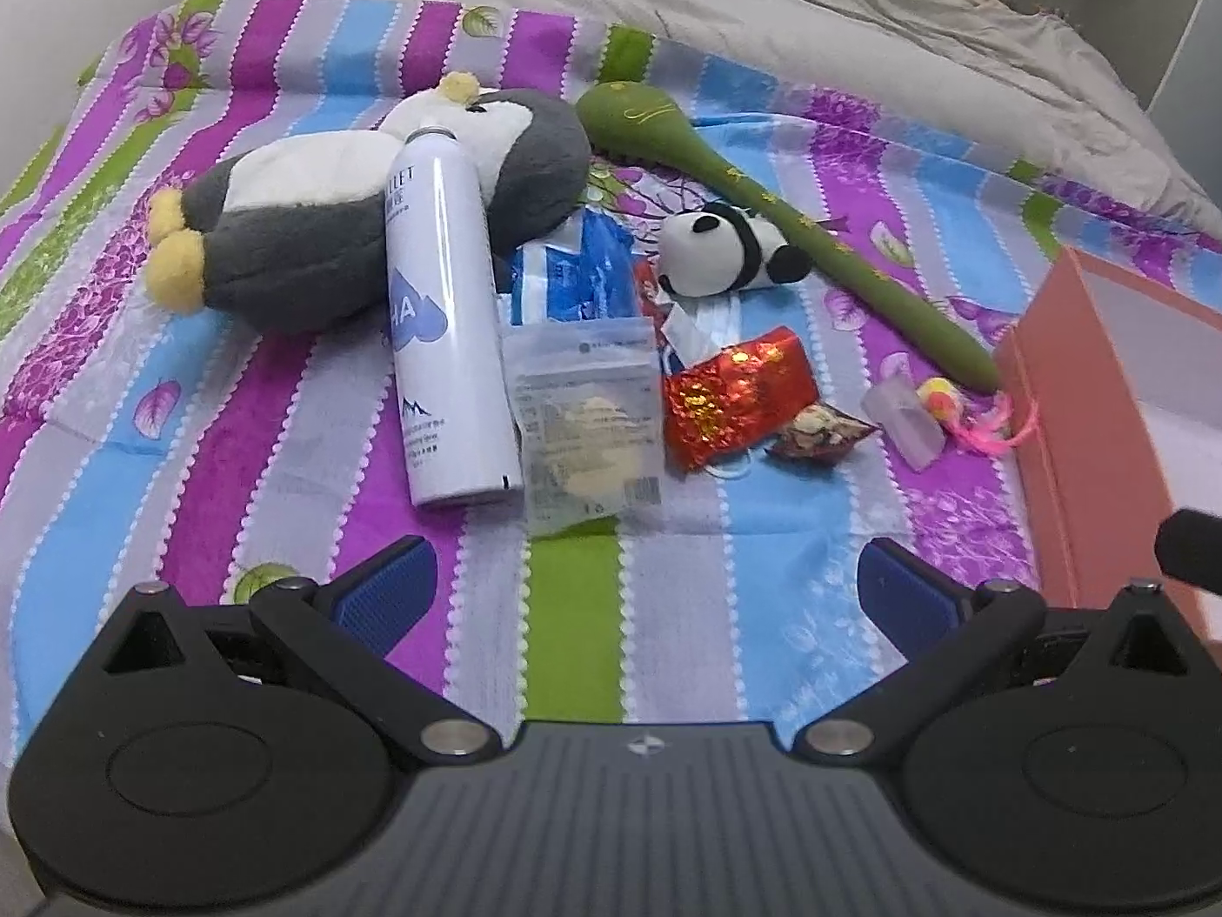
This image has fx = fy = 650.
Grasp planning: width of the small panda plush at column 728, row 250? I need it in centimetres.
About 6 centimetres

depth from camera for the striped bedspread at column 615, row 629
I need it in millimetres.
About 297 millimetres

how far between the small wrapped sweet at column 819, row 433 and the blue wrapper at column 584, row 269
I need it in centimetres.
About 17 centimetres

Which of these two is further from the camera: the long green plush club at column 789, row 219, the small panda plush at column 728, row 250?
The long green plush club

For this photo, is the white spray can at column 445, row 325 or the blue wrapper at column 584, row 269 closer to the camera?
The white spray can

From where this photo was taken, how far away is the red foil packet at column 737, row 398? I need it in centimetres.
About 37 centimetres

